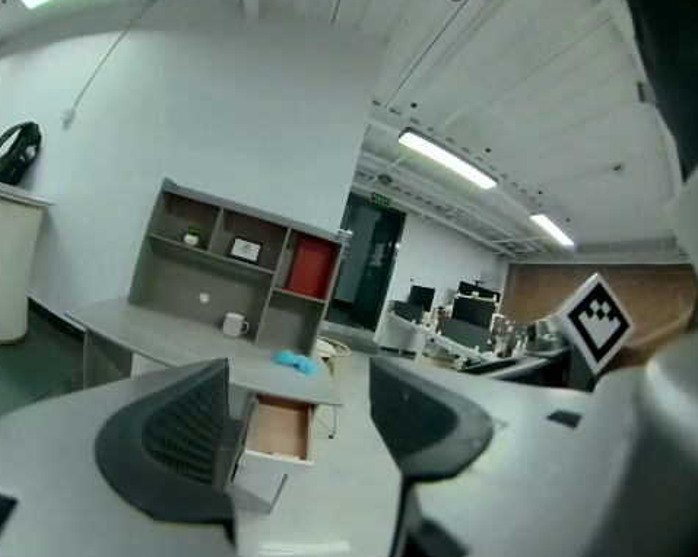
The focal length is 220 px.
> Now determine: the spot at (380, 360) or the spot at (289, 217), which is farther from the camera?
spot at (289, 217)
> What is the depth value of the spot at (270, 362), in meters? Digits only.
0.809
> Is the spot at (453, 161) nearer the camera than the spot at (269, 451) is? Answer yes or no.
No
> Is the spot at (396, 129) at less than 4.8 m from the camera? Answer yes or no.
Yes
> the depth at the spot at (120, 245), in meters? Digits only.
0.751
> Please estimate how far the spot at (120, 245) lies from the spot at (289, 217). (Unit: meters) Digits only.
0.931
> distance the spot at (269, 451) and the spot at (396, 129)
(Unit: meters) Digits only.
2.586
